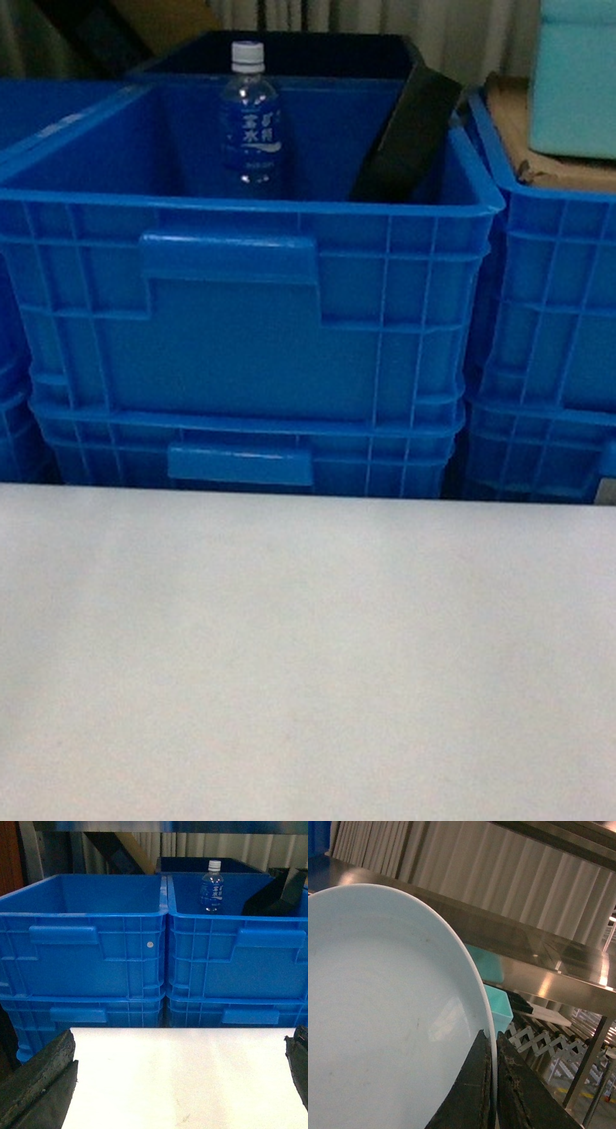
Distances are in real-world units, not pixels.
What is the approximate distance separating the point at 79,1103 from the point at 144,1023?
0.616 feet

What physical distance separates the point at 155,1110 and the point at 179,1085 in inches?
2.10

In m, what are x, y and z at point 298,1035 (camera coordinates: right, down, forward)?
(0.054, 0.023, 0.095)

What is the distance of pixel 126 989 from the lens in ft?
1.505

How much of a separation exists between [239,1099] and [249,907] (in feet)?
1.831

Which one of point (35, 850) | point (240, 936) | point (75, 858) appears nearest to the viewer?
point (240, 936)

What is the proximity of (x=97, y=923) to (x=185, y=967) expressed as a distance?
0.161m

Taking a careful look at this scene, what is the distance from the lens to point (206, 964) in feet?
1.415

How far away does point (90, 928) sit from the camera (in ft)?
1.277

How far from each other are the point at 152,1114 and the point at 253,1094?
0.145 meters

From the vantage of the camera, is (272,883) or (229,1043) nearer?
(229,1043)

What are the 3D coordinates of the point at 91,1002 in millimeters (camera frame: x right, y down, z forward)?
(-113, 51, 472)

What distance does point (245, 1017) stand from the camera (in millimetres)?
471

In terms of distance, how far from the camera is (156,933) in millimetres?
407

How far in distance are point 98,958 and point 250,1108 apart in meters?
0.313

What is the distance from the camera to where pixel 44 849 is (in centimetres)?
68.2

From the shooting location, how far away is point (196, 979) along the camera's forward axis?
0.451 meters

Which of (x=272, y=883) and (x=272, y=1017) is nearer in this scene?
(x=272, y=1017)

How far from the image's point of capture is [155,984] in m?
0.457

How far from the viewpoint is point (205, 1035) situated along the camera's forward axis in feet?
1.505

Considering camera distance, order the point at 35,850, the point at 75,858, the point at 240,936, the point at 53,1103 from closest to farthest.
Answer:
the point at 53,1103
the point at 240,936
the point at 35,850
the point at 75,858

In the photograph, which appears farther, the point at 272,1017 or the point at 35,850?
the point at 35,850

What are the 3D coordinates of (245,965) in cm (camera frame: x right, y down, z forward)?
(15.5, -1.7, 43.1)
